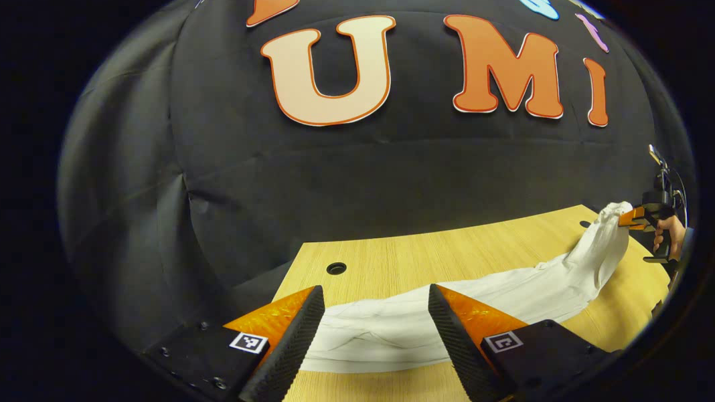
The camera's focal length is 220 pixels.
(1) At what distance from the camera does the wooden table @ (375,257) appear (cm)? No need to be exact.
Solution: about 59 centimetres
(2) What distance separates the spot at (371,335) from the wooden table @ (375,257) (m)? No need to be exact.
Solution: about 0.29 metres
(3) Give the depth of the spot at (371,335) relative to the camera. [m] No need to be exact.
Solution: about 0.32 metres
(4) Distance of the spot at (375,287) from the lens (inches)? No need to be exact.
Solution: about 18 inches
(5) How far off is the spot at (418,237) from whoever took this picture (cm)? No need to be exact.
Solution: about 65 centimetres
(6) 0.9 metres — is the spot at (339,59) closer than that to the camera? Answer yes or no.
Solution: yes
